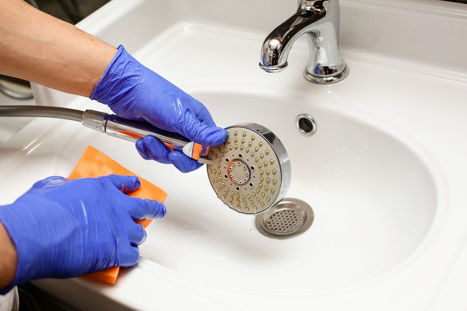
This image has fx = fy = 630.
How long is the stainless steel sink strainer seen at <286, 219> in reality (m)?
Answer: roughly 0.072 m
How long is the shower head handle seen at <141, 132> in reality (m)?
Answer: roughly 0.149 m
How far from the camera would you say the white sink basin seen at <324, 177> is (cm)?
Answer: roughly 78.5 cm
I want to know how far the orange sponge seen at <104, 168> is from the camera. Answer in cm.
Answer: roughly 68.8 cm
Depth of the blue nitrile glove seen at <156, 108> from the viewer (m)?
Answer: roughly 0.689 m
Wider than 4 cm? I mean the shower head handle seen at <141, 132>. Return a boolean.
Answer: false
